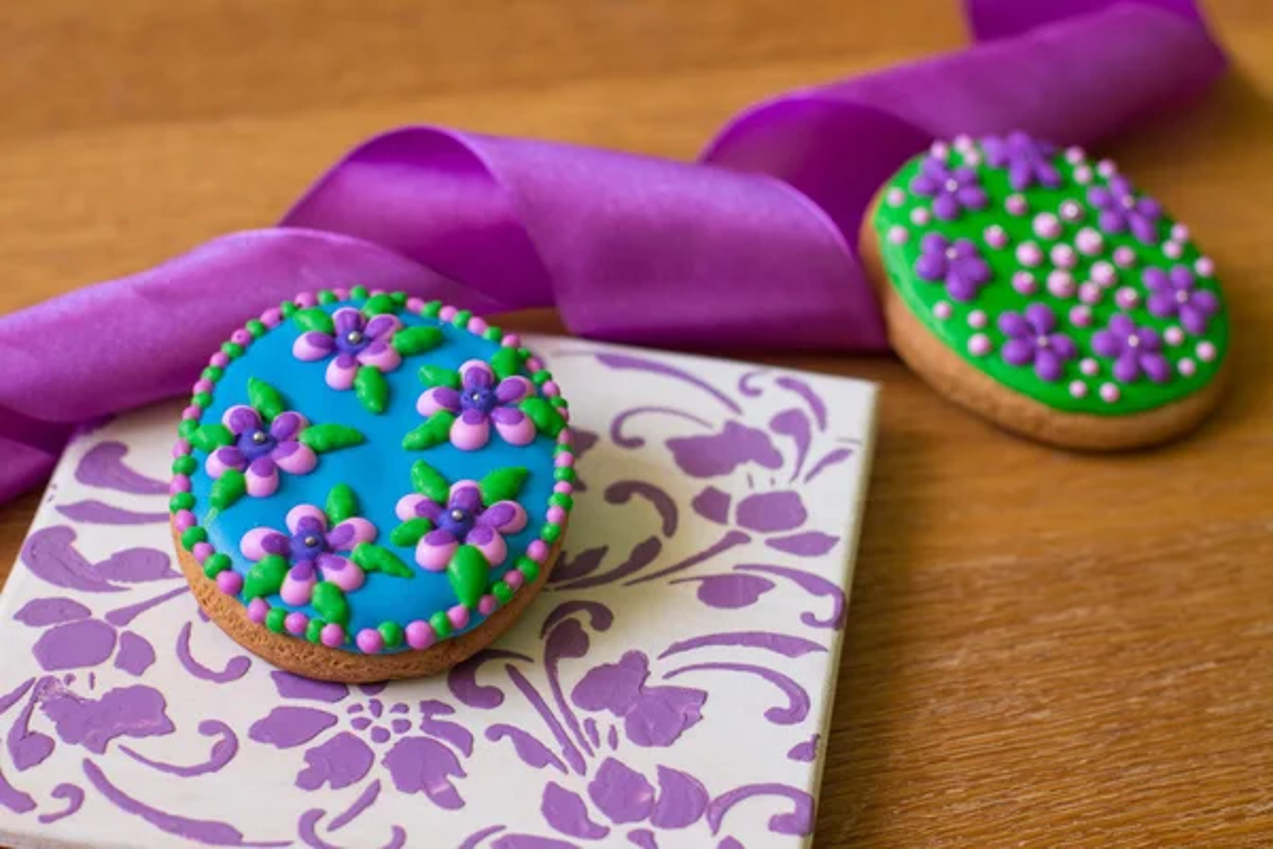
I'm curious how wide the gingerbread cookie at pixel (372, 482) is. Use centimetres. Return JSON. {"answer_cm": 6.5}
What depth would a depth sensor at the camera report for the gingerbread cookie at pixel (372, 482)? Use centimetres. Return JSON. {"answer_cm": 40.8}
Width across the pink icing flower at pixel (312, 550), please. Use centimetres. Return JSON. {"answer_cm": 2.1}
